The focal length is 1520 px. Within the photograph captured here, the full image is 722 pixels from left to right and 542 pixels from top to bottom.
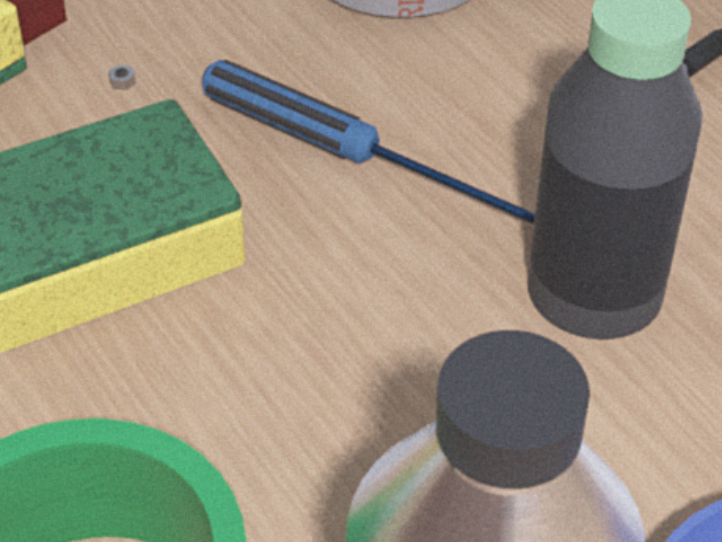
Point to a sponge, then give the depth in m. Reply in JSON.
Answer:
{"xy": [85, 223], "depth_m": 0.519}

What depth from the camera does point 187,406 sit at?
1.672 ft

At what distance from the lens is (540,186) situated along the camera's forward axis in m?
0.507

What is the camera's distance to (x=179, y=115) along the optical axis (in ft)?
1.830

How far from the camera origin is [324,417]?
507 millimetres

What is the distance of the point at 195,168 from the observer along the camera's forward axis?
21.19 inches

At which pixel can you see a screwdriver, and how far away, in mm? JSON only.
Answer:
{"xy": [320, 124], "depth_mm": 585}

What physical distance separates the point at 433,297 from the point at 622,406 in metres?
0.079

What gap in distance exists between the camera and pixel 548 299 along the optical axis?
52.8cm

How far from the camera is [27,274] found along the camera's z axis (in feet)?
1.655

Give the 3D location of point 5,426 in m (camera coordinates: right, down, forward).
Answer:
(-0.115, 0.050, 0.504)

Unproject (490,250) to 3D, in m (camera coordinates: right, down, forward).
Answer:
(0.048, -0.007, 0.559)

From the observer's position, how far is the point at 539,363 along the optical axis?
11.88 inches

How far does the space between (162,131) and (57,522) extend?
0.506ft
